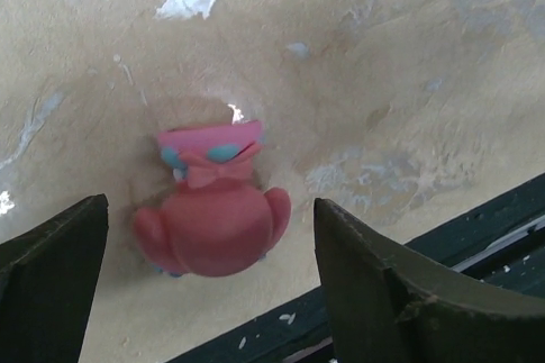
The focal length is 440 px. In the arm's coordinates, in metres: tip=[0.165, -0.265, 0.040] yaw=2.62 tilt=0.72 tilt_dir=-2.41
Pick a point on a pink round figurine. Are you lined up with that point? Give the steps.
Pink round figurine: at (215, 220)
Going straight down, the gripper lands at: (206, 205)
Error right in the image ≈ 0.003 m
Error up in the image ≈ -0.005 m
Image right, in the arm's axes = (cos(yaw), sin(yaw)) = (cos(2.62), sin(2.62)) = (-0.867, 0.498)
Image up, in the arm's axes = (-sin(yaw), cos(yaw)) = (-0.498, -0.867)
Move = error right * image right + error up * image up = 0.003 * (-0.867, 0.498) + (-0.005) * (-0.498, -0.867) = (0.000, 0.006) m
New position = tip + move = (0.165, -0.265) + (0.000, 0.006) = (0.165, -0.259) m
Length of the move = sqrt(0.000^2 + 0.006^2) = 0.006 m
Lined up (within 0.02 m)? 0.006 < 0.02, so yes
